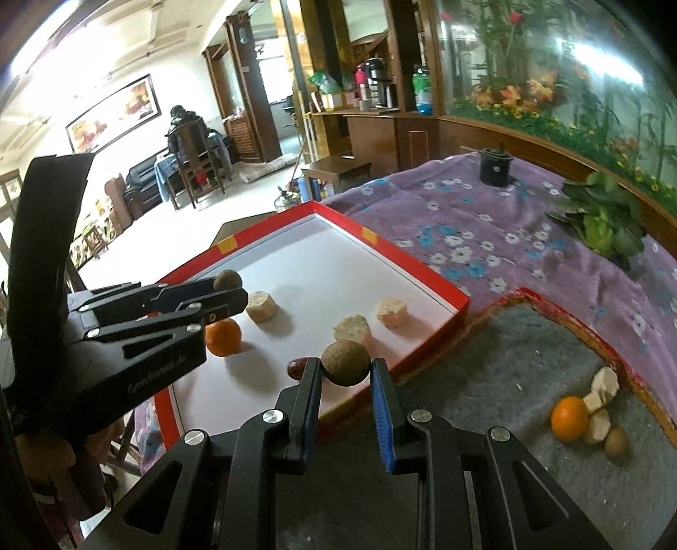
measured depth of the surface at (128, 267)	1974 mm
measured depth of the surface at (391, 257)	266 mm
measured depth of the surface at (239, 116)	3005 mm
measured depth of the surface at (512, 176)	409 mm
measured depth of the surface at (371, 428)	159 mm
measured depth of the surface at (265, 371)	202 mm
